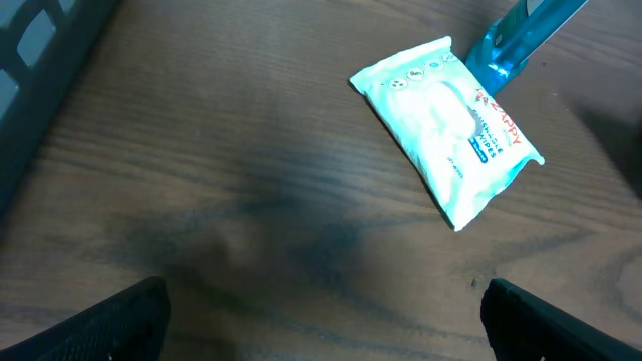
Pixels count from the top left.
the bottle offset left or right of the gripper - 141 millimetres right
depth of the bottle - 213 millimetres
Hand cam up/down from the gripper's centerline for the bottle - up
